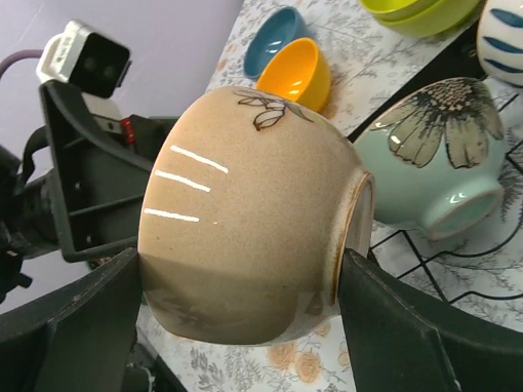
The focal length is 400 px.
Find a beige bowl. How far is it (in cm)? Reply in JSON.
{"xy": [258, 198], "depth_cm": 13.1}
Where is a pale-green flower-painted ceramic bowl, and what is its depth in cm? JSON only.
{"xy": [434, 152], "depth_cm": 23.3}
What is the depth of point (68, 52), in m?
0.257
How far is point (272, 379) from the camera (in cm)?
40.4
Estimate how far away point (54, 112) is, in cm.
21.6
